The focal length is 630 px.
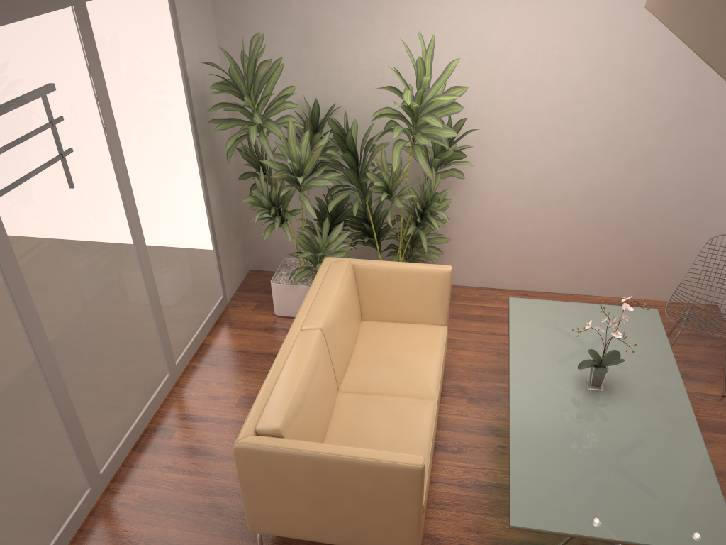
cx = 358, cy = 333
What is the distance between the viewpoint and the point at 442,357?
12.8 feet

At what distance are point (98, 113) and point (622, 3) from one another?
327cm

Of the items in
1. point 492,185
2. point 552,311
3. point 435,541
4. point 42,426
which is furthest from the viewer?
point 492,185

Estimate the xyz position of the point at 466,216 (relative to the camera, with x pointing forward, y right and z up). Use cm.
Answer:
(502, 86, 93)

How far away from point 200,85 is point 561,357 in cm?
306

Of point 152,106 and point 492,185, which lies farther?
point 492,185

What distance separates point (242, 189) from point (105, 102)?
1992mm

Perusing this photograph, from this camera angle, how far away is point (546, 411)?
129 inches

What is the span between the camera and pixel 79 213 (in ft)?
10.4

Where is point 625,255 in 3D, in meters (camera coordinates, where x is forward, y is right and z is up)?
(4.95, 2.11, 0.61)

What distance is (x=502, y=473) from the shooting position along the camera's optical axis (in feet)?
12.0

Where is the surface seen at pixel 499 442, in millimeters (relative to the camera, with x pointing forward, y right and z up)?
(3869, 872, -674)

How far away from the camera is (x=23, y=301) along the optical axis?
2830 millimetres

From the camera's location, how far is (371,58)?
4463 millimetres

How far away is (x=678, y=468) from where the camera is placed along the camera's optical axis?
2.93 metres

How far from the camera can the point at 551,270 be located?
5.14 metres

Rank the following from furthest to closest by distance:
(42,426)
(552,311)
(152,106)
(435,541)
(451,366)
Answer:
1. (451,366)
2. (552,311)
3. (152,106)
4. (435,541)
5. (42,426)

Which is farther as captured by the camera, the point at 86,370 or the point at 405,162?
the point at 405,162

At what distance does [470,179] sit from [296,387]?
102 inches

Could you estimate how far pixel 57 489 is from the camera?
3.20 metres

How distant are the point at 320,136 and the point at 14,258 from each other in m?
2.67

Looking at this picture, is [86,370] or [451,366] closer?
[86,370]

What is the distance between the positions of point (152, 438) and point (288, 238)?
65.2 inches
